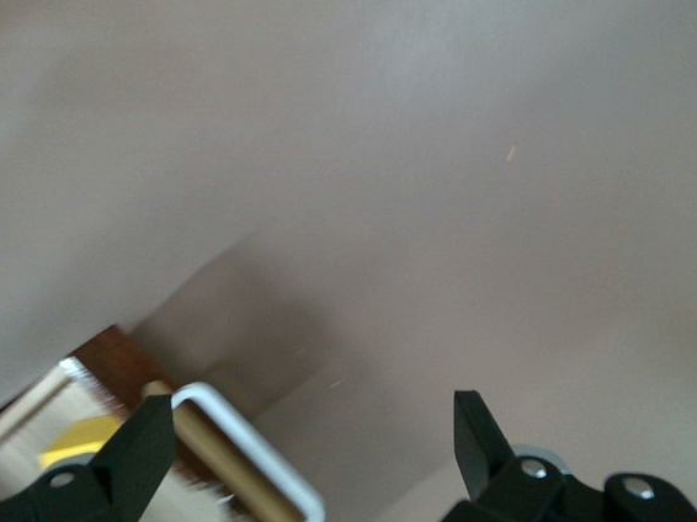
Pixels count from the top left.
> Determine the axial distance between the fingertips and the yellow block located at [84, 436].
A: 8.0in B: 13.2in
A
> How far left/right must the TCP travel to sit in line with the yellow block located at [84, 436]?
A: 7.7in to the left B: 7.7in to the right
A
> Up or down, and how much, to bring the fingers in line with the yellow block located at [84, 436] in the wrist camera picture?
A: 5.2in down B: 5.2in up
A
